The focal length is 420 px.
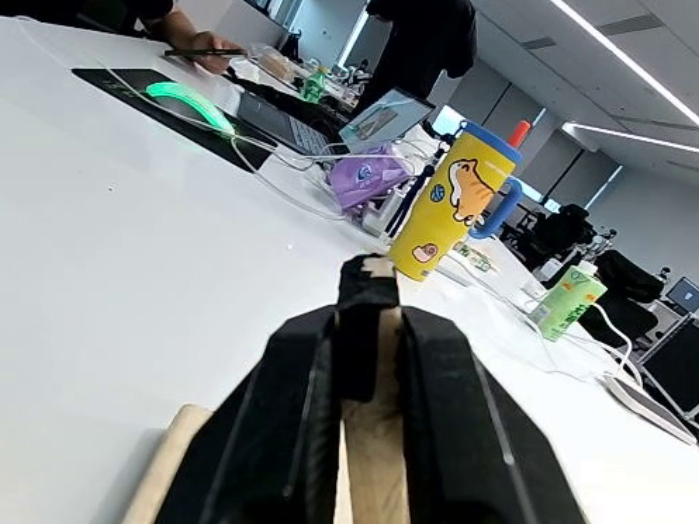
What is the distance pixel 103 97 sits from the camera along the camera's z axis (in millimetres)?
521

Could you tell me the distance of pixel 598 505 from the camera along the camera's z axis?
1.075 ft

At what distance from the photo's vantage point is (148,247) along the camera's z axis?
0.301m

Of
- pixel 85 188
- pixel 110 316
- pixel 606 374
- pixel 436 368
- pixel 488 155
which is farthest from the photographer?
pixel 606 374

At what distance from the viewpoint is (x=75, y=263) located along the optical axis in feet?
0.817

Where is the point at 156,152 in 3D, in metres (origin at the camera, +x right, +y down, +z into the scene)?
(-0.202, -0.114, 0.464)

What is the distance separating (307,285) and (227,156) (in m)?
0.282

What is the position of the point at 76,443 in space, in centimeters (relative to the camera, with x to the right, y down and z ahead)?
(-10.3, 6.9, 16.2)

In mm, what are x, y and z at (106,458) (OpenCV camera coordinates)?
(-93, 75, 162)

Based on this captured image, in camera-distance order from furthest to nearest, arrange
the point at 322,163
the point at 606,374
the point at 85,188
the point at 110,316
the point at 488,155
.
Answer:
the point at 322,163
the point at 606,374
the point at 488,155
the point at 85,188
the point at 110,316

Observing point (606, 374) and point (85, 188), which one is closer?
point (85, 188)

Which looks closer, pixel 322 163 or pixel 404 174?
pixel 404 174

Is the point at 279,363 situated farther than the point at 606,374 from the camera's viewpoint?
No

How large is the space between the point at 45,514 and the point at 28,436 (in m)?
0.032

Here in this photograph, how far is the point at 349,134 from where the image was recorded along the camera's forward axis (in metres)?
1.072

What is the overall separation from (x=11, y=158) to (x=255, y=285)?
0.185m

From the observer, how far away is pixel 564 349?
706 millimetres

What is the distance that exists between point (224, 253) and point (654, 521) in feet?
1.447

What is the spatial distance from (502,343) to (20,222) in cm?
50.6

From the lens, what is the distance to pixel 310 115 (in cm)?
119.2

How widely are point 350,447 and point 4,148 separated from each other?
0.350m

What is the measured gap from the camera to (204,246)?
346mm

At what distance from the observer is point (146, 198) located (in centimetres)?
36.2
